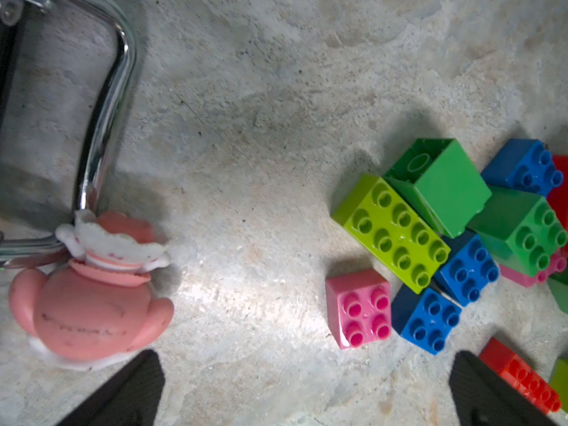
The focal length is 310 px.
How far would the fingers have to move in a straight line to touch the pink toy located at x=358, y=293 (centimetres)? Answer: About 7.4 cm from the pink toy located at x=358, y=293.
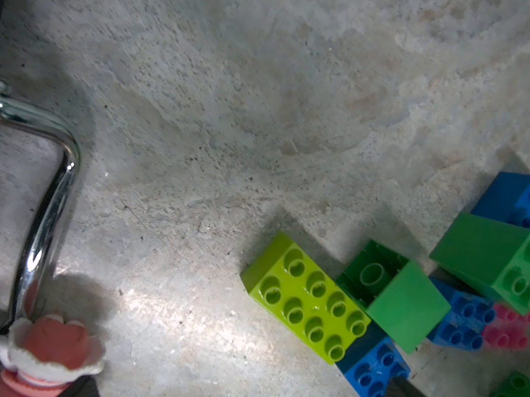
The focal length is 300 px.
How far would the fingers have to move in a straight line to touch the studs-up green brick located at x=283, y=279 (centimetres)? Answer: About 5.5 cm from the studs-up green brick located at x=283, y=279.
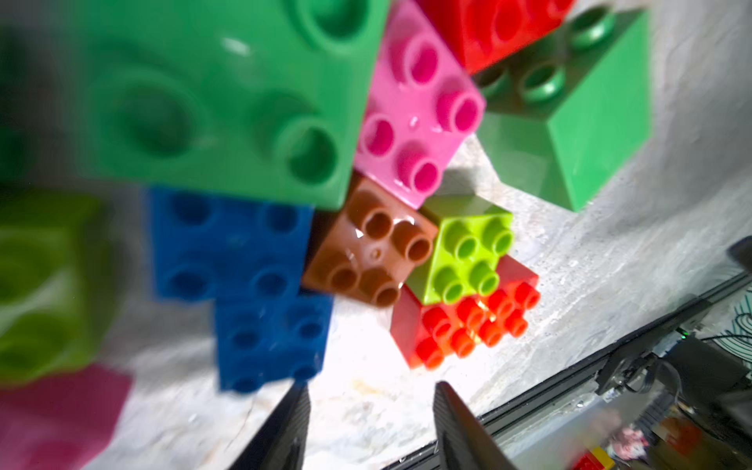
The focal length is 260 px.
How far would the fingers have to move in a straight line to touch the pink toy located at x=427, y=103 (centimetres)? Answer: About 8.8 cm from the pink toy located at x=427, y=103.
